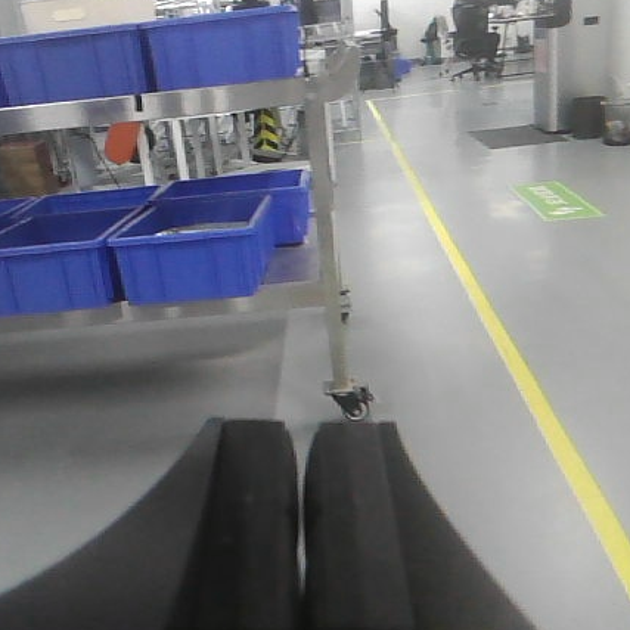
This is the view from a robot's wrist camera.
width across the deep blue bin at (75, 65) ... 0.15 m.
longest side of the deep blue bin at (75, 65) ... 0.34 m.
